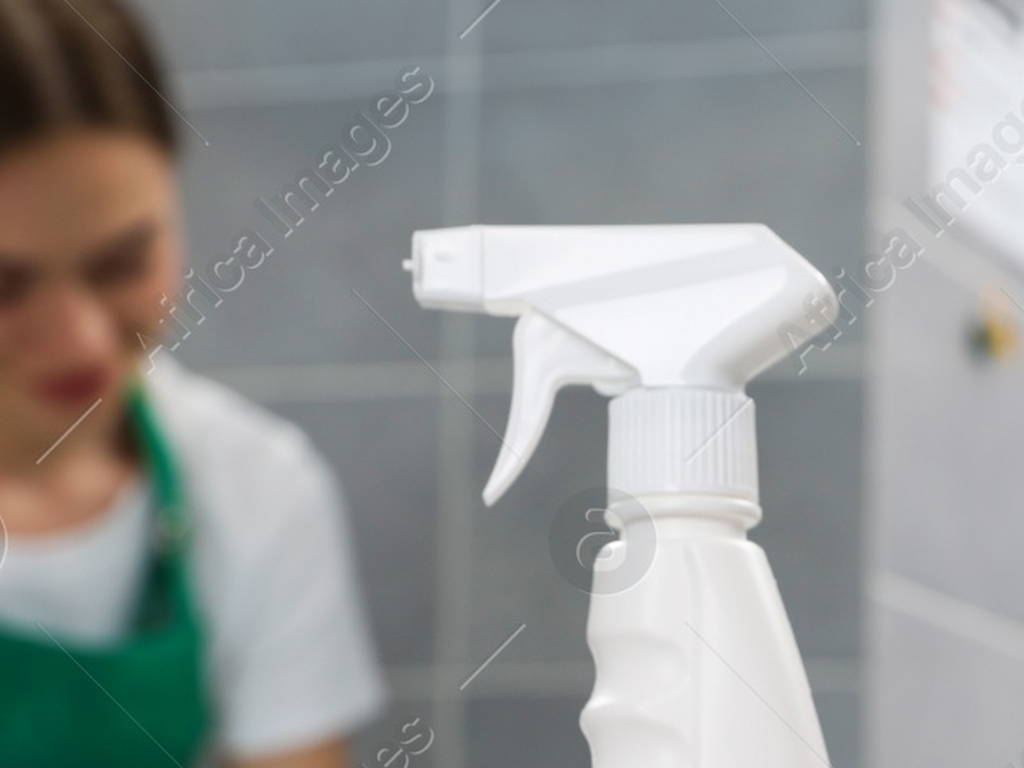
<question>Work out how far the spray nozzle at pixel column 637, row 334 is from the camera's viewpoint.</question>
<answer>Roughly 86.6 cm.</answer>
